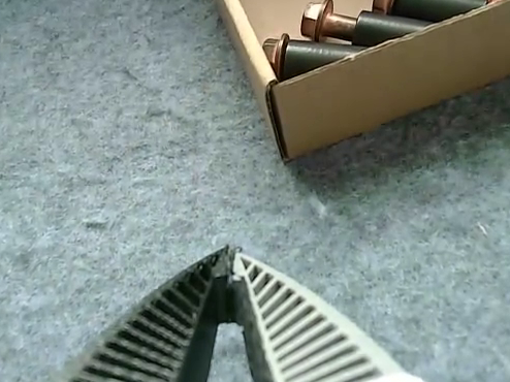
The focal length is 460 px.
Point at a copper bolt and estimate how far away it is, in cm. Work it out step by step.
Pixel: (320, 24)
Endpoints: (301, 19), (354, 19)
Span in the image = 354 - 301 = 53 px
Real span ≈ 2.2 cm
Depth = focal length × real span / span in the image = 460 × 2.2 / 53 = 19.1 cm
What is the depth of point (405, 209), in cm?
17.3
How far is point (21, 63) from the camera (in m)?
0.243
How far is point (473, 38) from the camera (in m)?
0.160
